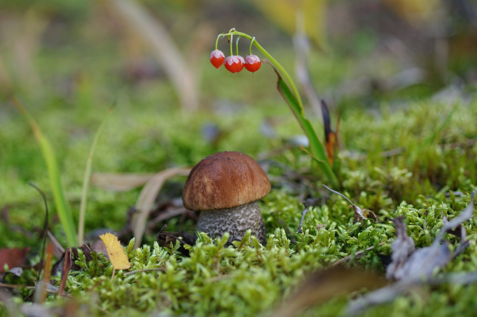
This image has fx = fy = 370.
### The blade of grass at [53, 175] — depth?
Roughly 228 mm.

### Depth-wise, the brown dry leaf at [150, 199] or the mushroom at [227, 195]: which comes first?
The mushroom, it seems.

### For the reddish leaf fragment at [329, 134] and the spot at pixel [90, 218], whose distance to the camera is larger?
The spot at pixel [90, 218] sits farther back.

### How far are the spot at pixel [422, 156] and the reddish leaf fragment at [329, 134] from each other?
Estimated: 81 mm.

